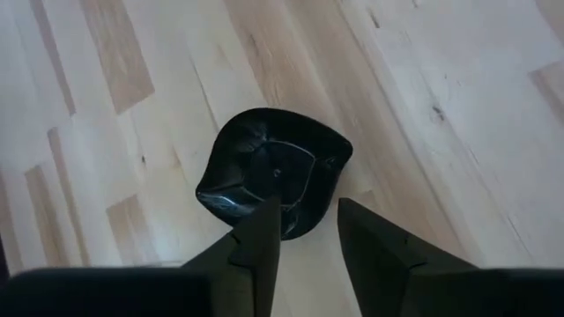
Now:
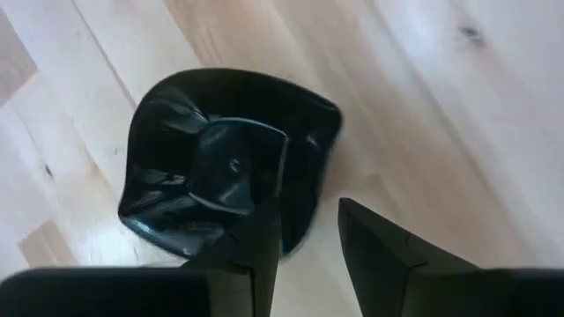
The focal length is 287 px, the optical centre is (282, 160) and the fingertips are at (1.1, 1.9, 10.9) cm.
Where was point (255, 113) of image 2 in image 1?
[296, 140]
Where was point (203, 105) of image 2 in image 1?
[267, 131]
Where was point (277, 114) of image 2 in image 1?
[310, 143]
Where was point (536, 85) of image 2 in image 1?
[476, 150]
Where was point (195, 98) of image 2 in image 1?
[262, 126]
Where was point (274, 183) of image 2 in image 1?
[302, 185]
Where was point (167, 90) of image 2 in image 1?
[247, 119]
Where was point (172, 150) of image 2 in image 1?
[241, 156]
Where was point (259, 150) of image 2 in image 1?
[295, 165]
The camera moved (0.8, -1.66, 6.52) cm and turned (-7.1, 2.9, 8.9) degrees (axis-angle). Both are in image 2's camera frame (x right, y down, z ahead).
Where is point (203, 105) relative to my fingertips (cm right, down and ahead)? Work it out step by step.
Same point in image 1: (267, 131)
Lens distortion: small
With the camera's turn undone = (267, 131) rotated by (7.1, -2.9, -8.9) degrees = (245, 98)
Disparity in x = 245 - 203 = 42 px
Pixels from centre = 245 - 282 = -37 px
Depth = (focal length * move right - pixels from centre * move ahead) / disparity = (287 * 0.8 - (-37) * 6.52) / 42 = (229.6 - (-241.24)) / 42 = 470.84 / 42 = 11.2 cm
Right of the camera = (x - centre x) * depth / focal length = (203 - 282) * 11.2 / 287 = -3.1 cm
Down from the camera = (y - centre y) * depth / focal length = (105 - 160) * 11.2 / 287 = -2.1 cm
From the fingertips = (right, down, depth) - fingertips = (-3.1, -2.1, 11.2) - (1.1, 1.9, 10.9) = (-4.2, -4.0, 0.3) cm
Would closing now pinch that exact spot? no
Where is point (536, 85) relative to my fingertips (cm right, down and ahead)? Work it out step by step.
Same point in image 1: (476, 150)
Lens distortion: small
With the camera's turn undone = (476, 150) rotated by (7.1, -2.9, -8.9) degrees = (452, 87)
Disparity in x = 452 - 536 = -84 px
Pixels from centre = 452 - 282 = 170 px
Depth = (focal length * move right - pixels from centre * move ahead) / disparity = (287 * 0.8 - 170 * 6.52) / (-84) = (229.6 - 1108.4) / (-84) = -878.8 / (-84) = 10.5 cm
Right of the camera = (x - centre x) * depth / focal length = (536 - 282) * 10.5 / 287 = 9.3 cm
Down from the camera = (y - centre y) * depth / focal length = (85 - 160) * 10.5 / 287 = -2.7 cm
From the fingertips = (right, down, depth) - fingertips = (9.3, -2.7, 10.5) - (1.1, 1.9, 10.9) = (8.2, -4.6, -0.4) cm
Would closing now pinch that exact spot? no
